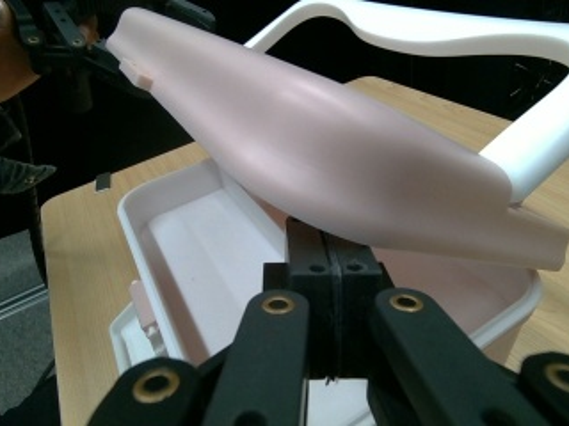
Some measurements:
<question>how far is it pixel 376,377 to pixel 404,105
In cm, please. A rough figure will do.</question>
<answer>59 centimetres</answer>
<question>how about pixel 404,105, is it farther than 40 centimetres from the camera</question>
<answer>yes</answer>
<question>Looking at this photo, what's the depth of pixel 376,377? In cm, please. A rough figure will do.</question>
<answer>8 centimetres</answer>
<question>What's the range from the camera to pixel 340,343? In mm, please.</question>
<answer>79 millimetres</answer>
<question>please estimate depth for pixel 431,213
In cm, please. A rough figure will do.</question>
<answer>9 centimetres</answer>
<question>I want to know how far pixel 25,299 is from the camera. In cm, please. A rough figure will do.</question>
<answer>137 centimetres</answer>
